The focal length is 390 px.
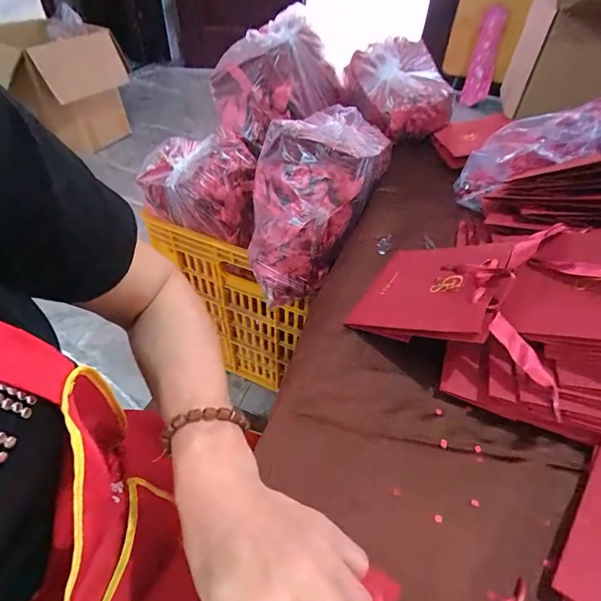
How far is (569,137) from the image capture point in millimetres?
571

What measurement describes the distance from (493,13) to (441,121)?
158.0cm

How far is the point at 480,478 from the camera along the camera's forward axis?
0.311 meters

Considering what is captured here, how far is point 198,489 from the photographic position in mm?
222

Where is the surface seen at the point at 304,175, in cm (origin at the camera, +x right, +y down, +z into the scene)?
(0.6, -16.9, 52.9)

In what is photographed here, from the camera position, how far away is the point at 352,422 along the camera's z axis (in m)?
0.343

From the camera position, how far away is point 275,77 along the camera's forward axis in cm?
62.4

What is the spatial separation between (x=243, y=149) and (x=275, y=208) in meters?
0.171

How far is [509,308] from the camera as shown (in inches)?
13.59

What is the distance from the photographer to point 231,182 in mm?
633

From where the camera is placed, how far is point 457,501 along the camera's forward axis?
0.309m

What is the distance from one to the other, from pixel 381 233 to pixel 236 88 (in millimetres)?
376

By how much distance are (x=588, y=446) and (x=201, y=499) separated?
1.028 ft

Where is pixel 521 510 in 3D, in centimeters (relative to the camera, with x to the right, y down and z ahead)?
(16.8, 16.0, 29.8)

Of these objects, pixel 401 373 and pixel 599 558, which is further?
pixel 401 373

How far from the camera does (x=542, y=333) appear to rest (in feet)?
1.083

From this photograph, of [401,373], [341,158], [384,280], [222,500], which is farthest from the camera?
[341,158]

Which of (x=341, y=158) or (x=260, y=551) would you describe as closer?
(x=260, y=551)

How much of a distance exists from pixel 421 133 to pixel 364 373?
503 millimetres

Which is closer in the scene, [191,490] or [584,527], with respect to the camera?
[191,490]

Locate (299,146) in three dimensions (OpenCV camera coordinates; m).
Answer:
(-0.002, -0.210, 0.534)

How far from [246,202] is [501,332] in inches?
18.81

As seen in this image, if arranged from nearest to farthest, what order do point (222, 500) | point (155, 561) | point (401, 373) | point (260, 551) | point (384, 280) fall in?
1. point (260, 551)
2. point (222, 500)
3. point (155, 561)
4. point (401, 373)
5. point (384, 280)
